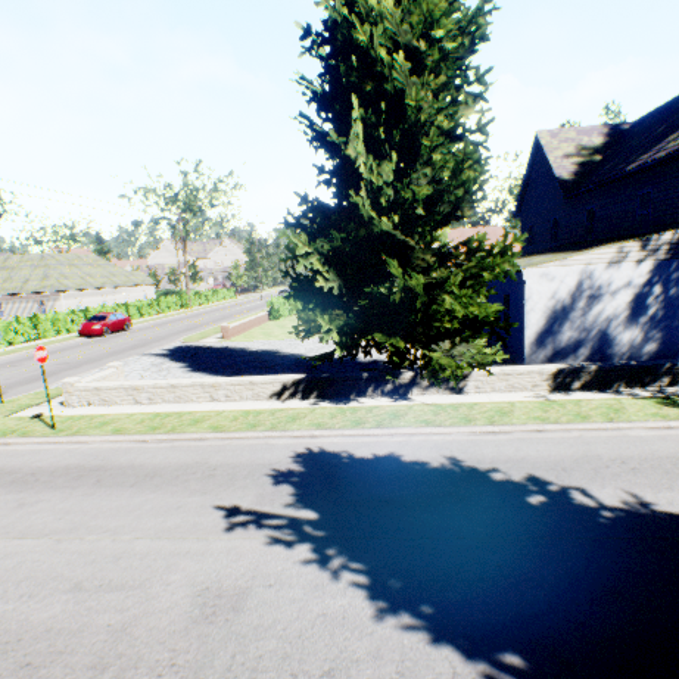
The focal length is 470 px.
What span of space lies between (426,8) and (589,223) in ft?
49.2

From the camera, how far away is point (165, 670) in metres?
4.62

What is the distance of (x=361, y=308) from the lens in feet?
46.1

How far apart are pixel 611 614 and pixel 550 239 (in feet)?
89.2

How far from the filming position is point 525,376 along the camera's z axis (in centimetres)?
1343

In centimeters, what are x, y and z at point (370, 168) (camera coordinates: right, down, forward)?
(82, -449, 1283)

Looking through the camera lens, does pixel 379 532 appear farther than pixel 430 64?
No

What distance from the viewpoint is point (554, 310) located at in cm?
1650

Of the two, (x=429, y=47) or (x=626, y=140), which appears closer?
(x=429, y=47)

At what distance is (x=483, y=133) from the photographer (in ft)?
41.3

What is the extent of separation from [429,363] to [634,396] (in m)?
5.42

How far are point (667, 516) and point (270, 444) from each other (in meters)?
7.70

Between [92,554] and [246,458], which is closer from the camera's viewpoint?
[92,554]

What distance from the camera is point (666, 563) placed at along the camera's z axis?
5.78 meters

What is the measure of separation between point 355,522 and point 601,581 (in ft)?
11.1

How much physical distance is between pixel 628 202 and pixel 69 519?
2163cm

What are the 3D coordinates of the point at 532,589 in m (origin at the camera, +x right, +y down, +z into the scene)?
(2.31, 3.01, 5.45)

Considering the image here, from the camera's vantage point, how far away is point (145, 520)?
7.69 metres

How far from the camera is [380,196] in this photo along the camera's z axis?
1238 cm

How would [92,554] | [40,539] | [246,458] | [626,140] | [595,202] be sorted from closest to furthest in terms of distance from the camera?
[92,554] < [40,539] < [246,458] < [595,202] < [626,140]

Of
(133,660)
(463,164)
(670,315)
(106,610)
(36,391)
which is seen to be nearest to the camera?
(133,660)

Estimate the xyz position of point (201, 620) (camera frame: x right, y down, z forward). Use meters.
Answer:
(-1.61, 3.28, 5.29)

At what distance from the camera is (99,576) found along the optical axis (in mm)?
6249
